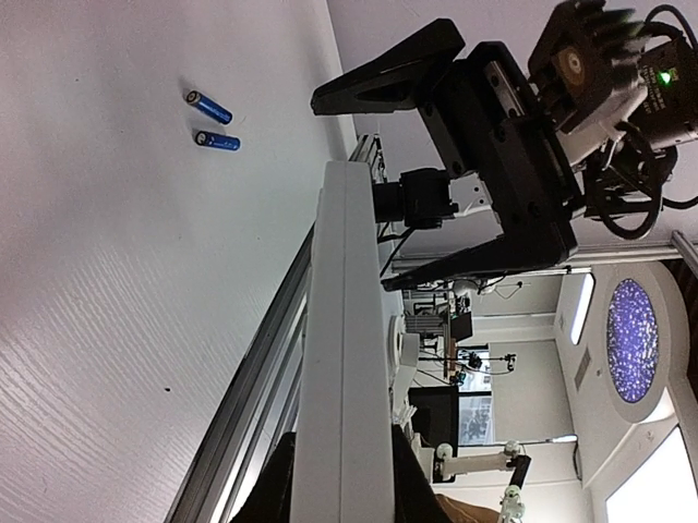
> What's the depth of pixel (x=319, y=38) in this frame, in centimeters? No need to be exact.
48 centimeters, roughly.
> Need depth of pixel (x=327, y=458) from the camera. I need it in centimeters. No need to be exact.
Roughly 6 centimeters from the viewpoint.
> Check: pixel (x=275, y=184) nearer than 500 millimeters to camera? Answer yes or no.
Yes.
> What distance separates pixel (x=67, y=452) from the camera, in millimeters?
About 117 millimeters from the camera.
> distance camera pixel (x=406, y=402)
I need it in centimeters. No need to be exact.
Looks like 82 centimeters.
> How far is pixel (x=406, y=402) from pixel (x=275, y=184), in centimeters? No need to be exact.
Approximately 67 centimeters.
